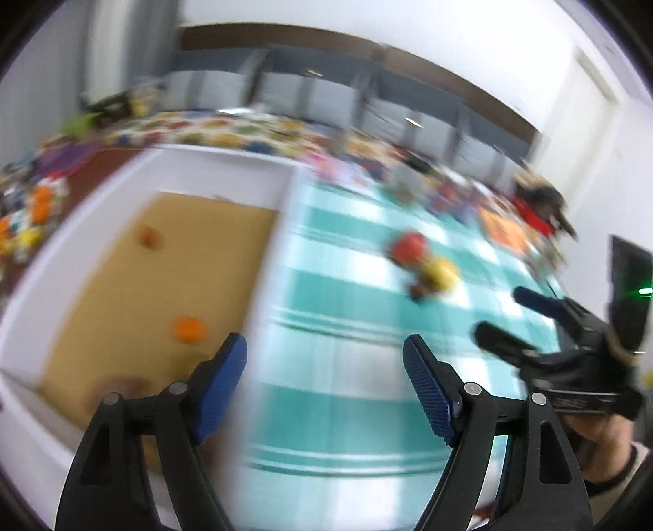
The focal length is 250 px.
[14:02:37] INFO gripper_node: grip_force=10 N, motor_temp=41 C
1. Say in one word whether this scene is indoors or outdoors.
Indoors
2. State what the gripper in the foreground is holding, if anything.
Nothing, it's empty
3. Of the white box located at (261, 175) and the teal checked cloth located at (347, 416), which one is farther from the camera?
the white box
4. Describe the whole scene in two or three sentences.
A blurry wide-angle view shows a white bin with a tan bottom holding a few round items, next to a teal and white checked cloth with a small group of red, yellow and dark items on it. Many colourful objects are piled along the far edge, in front of a row of grey cushions. Black gripper fingers with blue pads are in the foreground, and another black gripper device is at the right near a person's hand.
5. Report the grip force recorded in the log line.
10 N
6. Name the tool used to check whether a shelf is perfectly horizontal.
A spirit level
